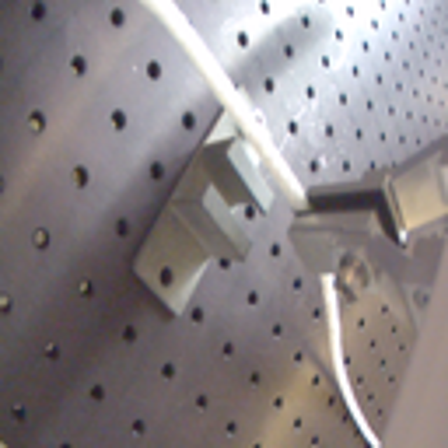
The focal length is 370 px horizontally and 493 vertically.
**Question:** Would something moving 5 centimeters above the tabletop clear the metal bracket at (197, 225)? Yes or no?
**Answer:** yes

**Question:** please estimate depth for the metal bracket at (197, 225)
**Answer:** Roughly 16.0 centimeters.

